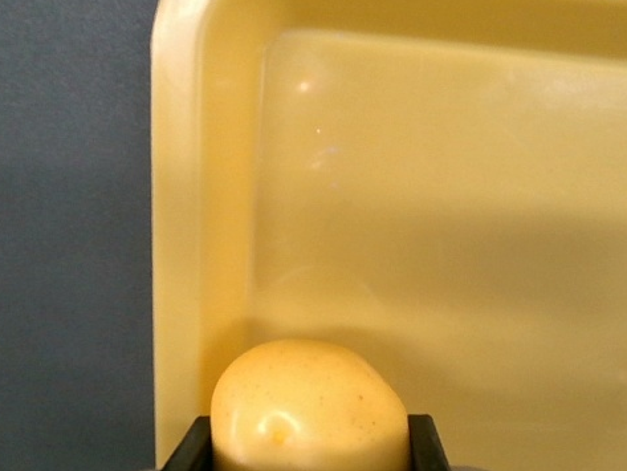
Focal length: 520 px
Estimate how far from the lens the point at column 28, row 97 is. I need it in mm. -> 174
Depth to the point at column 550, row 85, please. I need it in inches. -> 6.3
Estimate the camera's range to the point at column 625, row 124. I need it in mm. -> 161
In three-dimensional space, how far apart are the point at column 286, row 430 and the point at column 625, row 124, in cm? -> 14.1
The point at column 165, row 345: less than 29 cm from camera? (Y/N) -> Y
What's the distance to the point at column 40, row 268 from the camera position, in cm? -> 18.6
